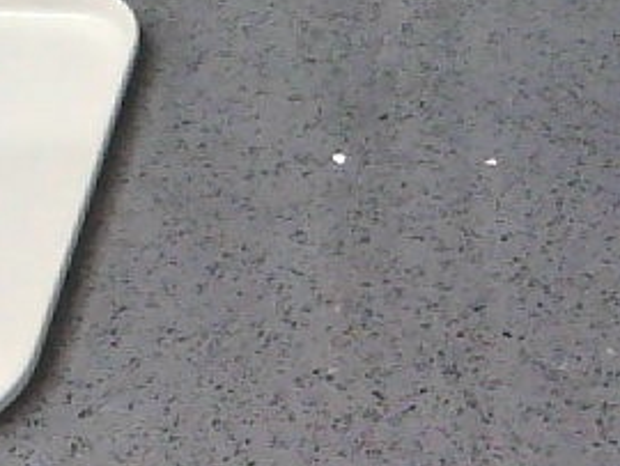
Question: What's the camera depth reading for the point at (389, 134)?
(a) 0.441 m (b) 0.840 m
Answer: a

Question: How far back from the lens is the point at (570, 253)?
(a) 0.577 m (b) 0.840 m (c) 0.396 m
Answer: c

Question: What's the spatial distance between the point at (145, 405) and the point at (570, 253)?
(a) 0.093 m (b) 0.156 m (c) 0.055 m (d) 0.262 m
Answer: b

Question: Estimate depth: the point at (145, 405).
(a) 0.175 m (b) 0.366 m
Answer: b

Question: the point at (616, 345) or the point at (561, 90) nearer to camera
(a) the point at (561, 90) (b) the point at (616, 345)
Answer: b

